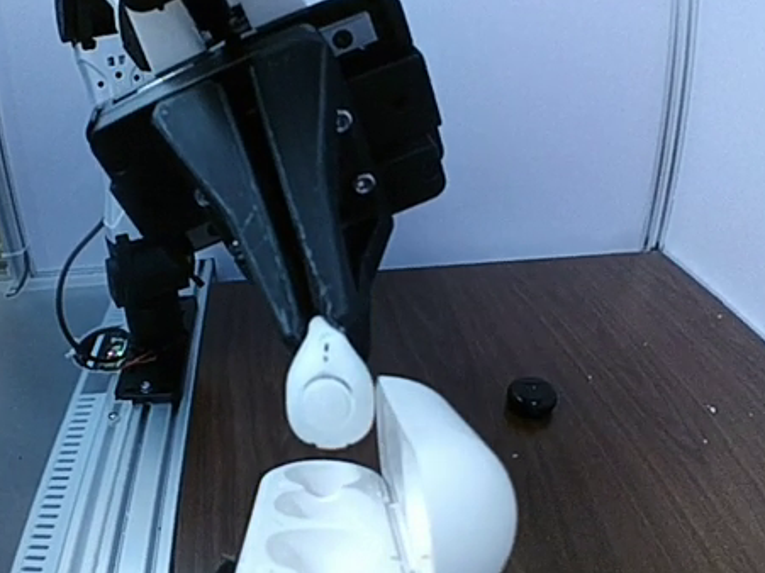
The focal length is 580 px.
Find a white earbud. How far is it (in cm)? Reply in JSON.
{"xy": [329, 385], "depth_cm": 9.8}
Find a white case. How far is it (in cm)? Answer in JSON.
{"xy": [353, 556], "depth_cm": 7.4}
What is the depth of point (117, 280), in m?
0.544
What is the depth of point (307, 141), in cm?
12.5
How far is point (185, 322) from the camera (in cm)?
66.5
